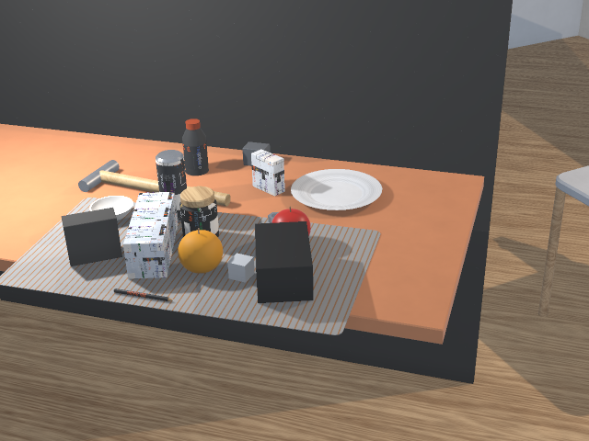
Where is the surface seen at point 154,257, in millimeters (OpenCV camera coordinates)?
(-238, 63, 1408)

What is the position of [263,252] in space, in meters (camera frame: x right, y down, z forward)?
(-0.051, 0.052, 1.365)

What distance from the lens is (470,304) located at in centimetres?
211.5

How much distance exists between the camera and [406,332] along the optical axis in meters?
1.302

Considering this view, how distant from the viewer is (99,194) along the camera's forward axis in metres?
1.716

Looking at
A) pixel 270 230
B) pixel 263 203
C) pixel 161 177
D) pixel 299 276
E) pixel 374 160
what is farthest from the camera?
pixel 374 160

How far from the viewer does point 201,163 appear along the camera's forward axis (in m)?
1.771

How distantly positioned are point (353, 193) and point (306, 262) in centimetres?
38.2

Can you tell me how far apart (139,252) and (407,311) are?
0.459 m

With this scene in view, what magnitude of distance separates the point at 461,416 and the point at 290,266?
39.62 inches

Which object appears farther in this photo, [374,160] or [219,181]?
[374,160]

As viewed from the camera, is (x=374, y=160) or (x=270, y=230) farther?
(x=374, y=160)

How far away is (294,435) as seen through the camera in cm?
208.1

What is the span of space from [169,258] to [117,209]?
23.7 centimetres

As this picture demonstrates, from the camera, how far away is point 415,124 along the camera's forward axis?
75.91 inches

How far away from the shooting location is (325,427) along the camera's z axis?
2.101 metres

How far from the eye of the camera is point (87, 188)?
1718 millimetres
